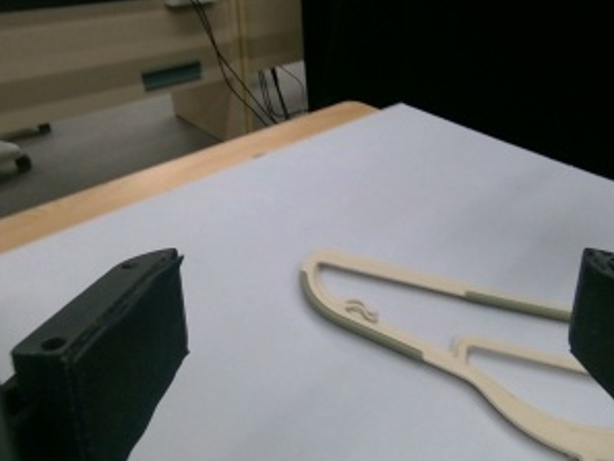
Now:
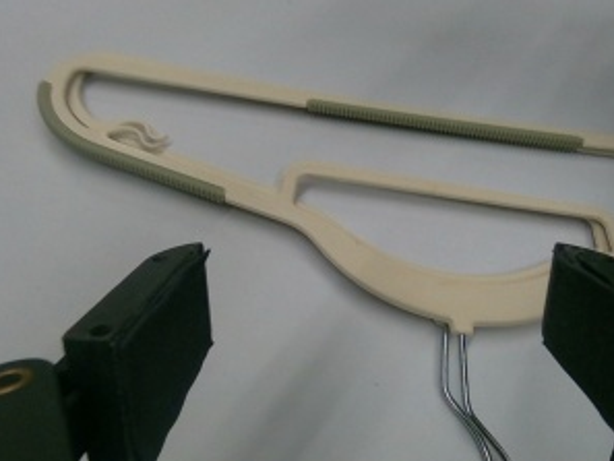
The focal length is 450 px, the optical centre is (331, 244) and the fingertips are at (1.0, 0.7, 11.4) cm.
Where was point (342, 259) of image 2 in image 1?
[502, 406]
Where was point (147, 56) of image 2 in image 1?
[356, 254]
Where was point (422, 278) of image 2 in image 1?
[557, 425]
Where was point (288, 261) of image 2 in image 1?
[465, 405]
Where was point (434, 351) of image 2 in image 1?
out of view
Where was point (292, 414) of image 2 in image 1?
out of view
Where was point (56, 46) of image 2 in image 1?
[304, 244]
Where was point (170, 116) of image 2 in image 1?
[377, 297]
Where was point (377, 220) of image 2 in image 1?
[521, 381]
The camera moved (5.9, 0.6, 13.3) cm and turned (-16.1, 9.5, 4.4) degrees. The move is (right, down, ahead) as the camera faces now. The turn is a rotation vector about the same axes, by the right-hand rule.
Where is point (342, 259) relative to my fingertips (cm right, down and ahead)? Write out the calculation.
Match in image 1: (502, 406)
Lens distortion: small
Corrected for the turn = (502, 406) rotated by (16.1, -9.5, -4.4) degrees = (420, 259)
Disparity in x = 420 - 342 = 78 px
Pixels from centre = 420 - 331 = 89 px
Depth = (focal length × move right - pixels from centre × move ahead) / disparity = (450 × 5.9 - 89 × 13.3) / 78 = (2655 - 1183.7) / 78 = 1471.3 / 78 = 18.9 cm
Right of the camera = (x - centre x) × depth / focal length = (342 - 331) × 18.9 / 450 = 0.5 cm
Down from the camera = (y - centre y) × depth / focal length = (259 - 244) × 18.9 / 450 = 0.6 cm
From the fingertips = (right, down, depth) - fingertips = (0.5, 0.6, 18.9) - (1.0, 0.7, 11.4) = (-0.5, -0.1, 7.5) cm
If I closed now, would that point be between the fingertips? no
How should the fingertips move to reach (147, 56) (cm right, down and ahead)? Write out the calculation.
Match in image 1: (356, 254)
Lens distortion: small
Corrected for the turn = (356, 254) rotated by (16.1, -9.5, -4.4) degrees = (276, 125)
Disparity in x = 276 - 147 = 129 px
Pixels from centre = 276 - 331 = -55 px
Depth = (focal length × move right - pixels from centre × move ahead) / disparity = (450 × 5.9 - (-55) × 13.3) / 129 = (2655 - (-731.5)) / 129 = 3386.5 / 129 = 26.3 cm
Right of the camera = (x - centre x) × depth / focal length = (147 - 331) × 26.3 / 450 = -10.8 cm
Down from the camera = (y - centre y) × depth / focal length = (56 - 244) × 26.3 / 450 = -11.0 cm
From the fingertips = (right, down, depth) - fingertips = (-10.8, -11.0, 26.3) - (1.0, 0.7, 11.4) = (-11.8, -11.7, 14.9) cm
If I closed now, would that point be between the fingertips? no
